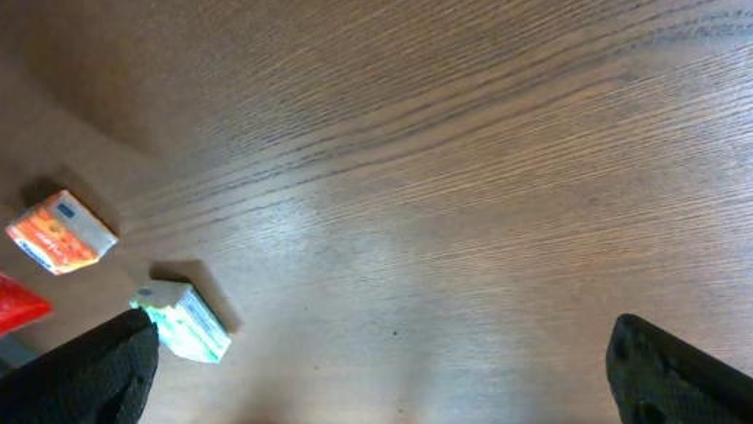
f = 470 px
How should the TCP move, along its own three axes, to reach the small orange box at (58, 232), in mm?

229 mm left / 111 mm down / 208 mm forward

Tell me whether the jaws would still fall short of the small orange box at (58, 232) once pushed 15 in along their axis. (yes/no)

No

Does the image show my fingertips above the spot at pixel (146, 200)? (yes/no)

No

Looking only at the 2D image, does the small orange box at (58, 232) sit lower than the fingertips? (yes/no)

No

